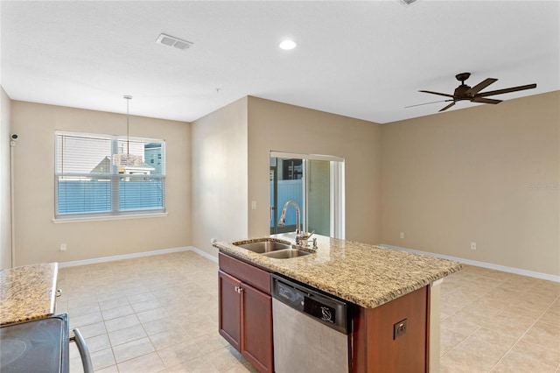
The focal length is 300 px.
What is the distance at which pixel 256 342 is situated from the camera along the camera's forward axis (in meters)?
2.11

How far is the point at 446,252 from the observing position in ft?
17.8

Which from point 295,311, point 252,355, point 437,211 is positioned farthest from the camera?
point 437,211

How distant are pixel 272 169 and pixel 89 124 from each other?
331 cm

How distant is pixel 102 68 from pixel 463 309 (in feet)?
16.0

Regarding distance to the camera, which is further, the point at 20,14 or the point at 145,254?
the point at 145,254

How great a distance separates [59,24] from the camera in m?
2.43

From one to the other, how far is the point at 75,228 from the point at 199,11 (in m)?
4.54

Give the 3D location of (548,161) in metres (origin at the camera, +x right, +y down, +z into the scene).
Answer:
(3.89, -0.36, 4.32)

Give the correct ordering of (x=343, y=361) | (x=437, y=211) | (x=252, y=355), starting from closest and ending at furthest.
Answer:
(x=343, y=361)
(x=252, y=355)
(x=437, y=211)

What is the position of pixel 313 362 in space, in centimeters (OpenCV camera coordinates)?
(19, 97, 165)

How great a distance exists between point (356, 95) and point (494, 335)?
10.9 ft

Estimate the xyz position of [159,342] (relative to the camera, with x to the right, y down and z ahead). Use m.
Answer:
(-1.09, 1.41, 2.70)

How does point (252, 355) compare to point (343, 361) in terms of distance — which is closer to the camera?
point (343, 361)

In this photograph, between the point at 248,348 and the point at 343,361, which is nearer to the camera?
the point at 343,361

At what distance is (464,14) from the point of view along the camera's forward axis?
2.30 meters

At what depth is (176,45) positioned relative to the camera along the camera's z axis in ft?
9.05

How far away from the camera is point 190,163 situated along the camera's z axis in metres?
6.30

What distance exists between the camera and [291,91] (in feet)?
13.8

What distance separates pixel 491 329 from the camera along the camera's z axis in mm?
2914

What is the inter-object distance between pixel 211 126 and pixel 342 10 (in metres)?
3.65

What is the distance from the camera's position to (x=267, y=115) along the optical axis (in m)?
4.61

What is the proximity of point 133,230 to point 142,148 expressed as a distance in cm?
158
